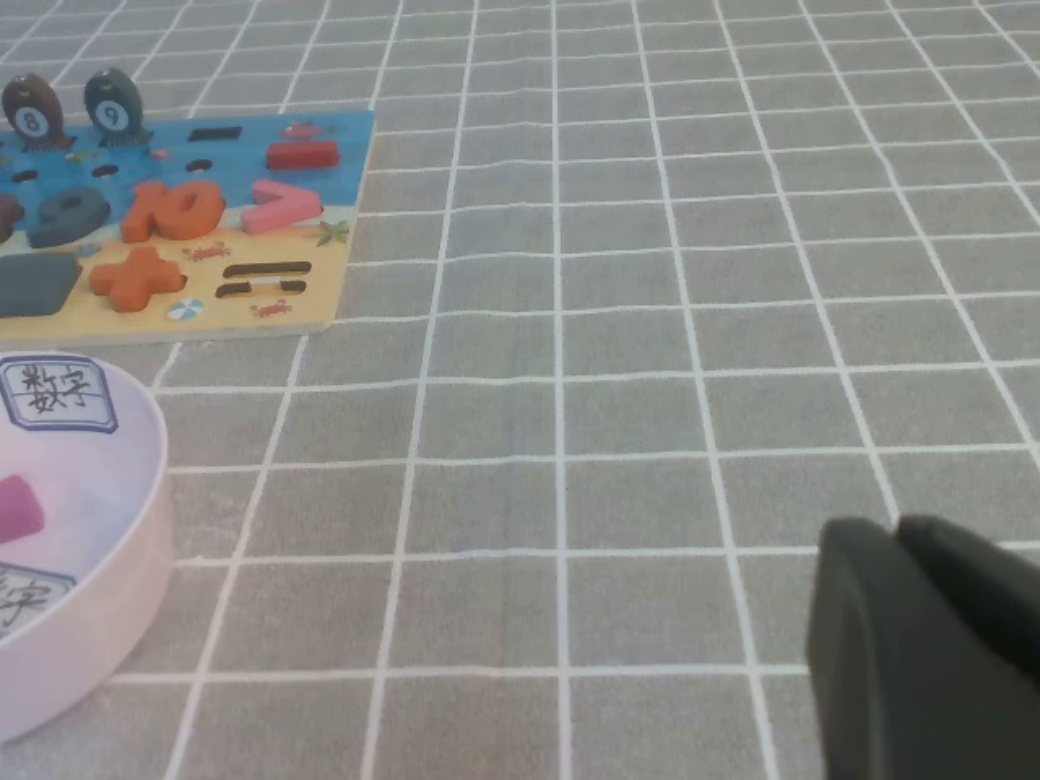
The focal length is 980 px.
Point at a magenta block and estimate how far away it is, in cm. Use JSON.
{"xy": [30, 511], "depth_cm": 30.4}
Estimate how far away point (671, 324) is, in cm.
35.9
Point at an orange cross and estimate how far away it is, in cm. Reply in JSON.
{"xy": [147, 275], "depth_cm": 39.4}
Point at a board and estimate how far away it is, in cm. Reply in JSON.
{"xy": [257, 275], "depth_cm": 40.0}
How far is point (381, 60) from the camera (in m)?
0.557
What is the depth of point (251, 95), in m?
0.536
